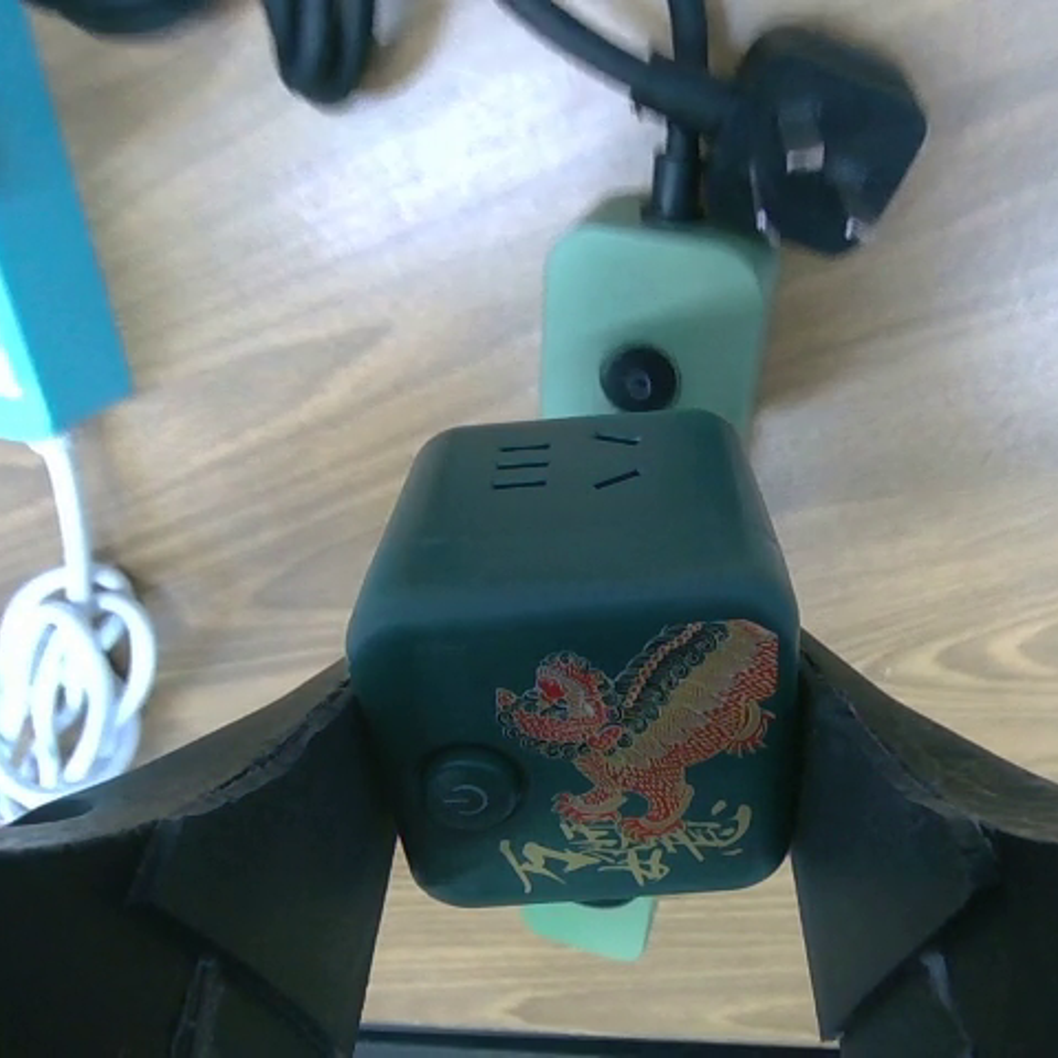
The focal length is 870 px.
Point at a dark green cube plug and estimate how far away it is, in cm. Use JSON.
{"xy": [574, 629], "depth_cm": 10.4}
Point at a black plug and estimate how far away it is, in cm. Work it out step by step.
Pixel: (814, 153)
Edges: (732, 115), (902, 176)
Size in the image = sqrt((902 - 732)**2 + (176 - 115)**2) = 181 px
True size ~ 3.3 cm
Distance = focal length * true size / size in the image = 870 * 3.3 / 181 = 15.9 cm
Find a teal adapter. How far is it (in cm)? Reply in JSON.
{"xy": [20, 358], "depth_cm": 22.7}
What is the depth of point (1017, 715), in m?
0.242
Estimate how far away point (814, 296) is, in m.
0.196
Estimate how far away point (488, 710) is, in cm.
10.9
